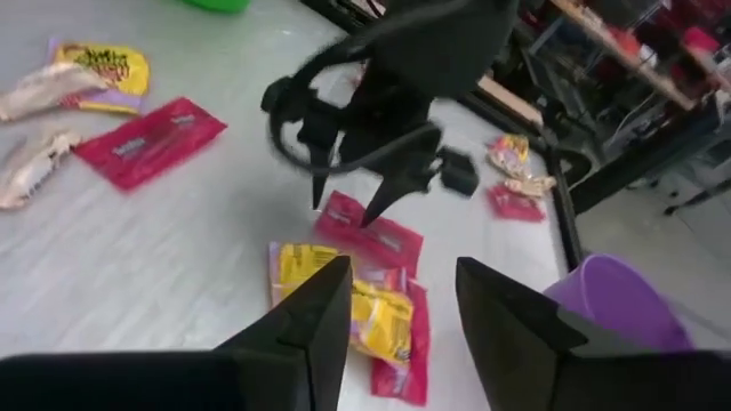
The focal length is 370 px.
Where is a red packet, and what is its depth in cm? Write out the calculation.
Position in the image: (155, 140)
Edge pixels: (97, 171), (213, 116)
Span in the image = sqrt((213 - 97)^2 + (171 - 116)^2) = 128 px
True span ≈ 10.9 cm
Distance from the camera = focal length * true span / span in the image = 370 * 10.9 / 128 = 31.5 cm
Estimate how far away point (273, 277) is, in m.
0.295
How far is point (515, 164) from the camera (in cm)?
59.4
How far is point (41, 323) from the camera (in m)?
0.215
